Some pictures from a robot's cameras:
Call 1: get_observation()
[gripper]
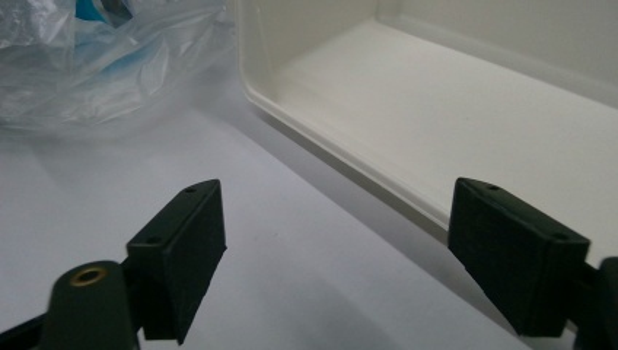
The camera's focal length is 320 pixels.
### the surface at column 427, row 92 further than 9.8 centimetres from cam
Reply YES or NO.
YES.

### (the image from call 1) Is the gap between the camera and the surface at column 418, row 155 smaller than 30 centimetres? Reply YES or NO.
YES.

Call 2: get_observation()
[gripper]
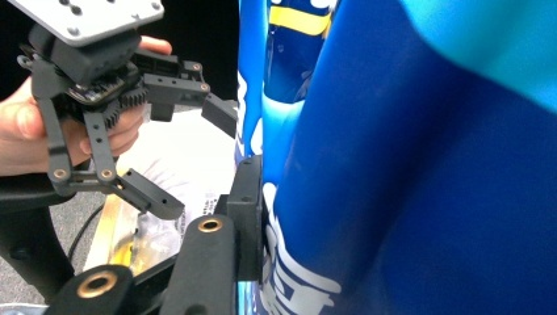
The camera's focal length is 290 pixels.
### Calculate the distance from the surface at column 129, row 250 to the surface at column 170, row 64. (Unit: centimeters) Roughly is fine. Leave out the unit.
15

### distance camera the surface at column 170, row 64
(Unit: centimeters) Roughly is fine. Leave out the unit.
22

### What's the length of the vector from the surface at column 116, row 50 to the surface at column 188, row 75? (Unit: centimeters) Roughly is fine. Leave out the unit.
6

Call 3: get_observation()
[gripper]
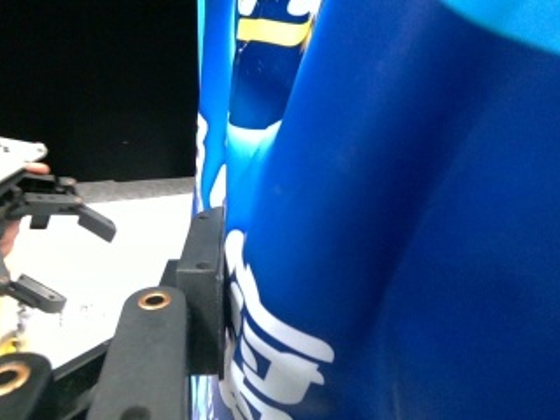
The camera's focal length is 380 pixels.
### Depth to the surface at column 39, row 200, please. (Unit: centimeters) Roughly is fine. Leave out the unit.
31

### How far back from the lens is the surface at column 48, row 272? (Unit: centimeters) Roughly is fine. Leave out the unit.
39

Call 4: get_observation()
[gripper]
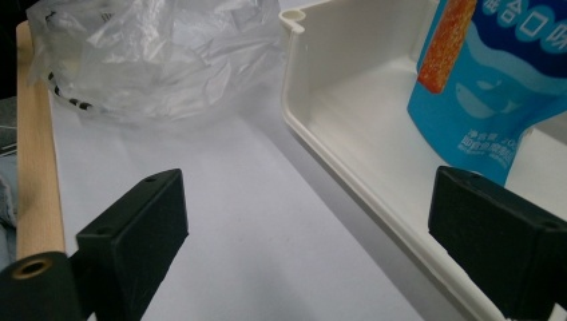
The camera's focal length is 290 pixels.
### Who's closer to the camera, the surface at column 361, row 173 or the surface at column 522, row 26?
surface at column 522, row 26

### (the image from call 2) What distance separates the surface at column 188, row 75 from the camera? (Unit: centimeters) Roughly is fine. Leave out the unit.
23

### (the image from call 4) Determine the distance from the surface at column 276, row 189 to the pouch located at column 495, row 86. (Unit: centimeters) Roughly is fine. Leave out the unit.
15

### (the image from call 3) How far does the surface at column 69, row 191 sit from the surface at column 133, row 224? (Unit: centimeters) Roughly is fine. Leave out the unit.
12

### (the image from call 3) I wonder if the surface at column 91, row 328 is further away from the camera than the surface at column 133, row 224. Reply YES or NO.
NO.

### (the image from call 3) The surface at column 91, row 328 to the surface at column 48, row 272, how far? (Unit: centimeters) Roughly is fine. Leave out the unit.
9

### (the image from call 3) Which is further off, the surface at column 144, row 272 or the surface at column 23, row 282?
surface at column 144, row 272

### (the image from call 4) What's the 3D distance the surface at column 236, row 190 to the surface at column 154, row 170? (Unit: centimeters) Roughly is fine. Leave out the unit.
6

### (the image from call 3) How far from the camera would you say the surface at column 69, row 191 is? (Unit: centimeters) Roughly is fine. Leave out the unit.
34

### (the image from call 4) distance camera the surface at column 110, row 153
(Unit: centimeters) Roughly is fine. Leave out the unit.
23

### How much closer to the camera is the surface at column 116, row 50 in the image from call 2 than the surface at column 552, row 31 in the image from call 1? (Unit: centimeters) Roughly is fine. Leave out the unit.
6

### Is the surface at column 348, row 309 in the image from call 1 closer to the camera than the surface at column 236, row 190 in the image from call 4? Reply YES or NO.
YES.

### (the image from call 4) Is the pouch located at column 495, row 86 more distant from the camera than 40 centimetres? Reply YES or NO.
NO.

